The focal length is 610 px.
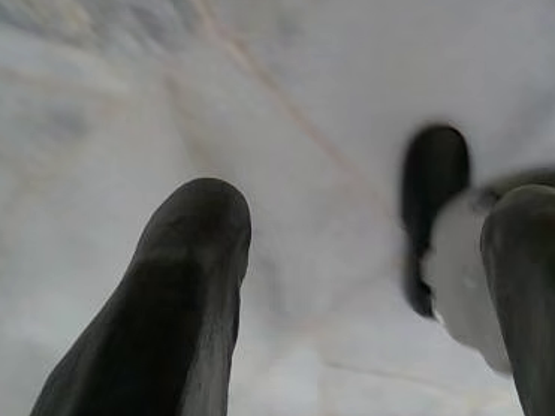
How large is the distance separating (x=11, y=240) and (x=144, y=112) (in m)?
0.198

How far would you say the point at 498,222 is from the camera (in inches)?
3.84

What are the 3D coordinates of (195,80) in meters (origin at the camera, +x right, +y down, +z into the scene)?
(-0.082, -0.127, 0.605)

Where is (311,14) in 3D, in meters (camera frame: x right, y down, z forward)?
(0.033, -0.189, 0.583)

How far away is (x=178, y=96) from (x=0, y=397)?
15.27 inches

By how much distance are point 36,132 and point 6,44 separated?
0.092 metres

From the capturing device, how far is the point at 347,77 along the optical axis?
1.937 ft

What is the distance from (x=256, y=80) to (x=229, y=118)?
47mm

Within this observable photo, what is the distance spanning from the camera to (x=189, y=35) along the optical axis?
0.598 meters

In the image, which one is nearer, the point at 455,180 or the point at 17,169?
the point at 455,180

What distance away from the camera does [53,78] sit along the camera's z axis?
0.619 metres

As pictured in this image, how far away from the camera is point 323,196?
61.3 centimetres

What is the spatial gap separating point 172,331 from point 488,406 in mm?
653

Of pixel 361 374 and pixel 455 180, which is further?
pixel 361 374

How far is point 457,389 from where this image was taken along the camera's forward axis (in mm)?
639

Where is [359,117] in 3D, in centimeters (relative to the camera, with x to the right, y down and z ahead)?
(8.2, -9.0, 59.6)

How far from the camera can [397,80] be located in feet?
1.924

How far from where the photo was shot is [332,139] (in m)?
0.603

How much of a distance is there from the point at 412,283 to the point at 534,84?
0.772 ft

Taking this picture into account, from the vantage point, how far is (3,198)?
2.119ft
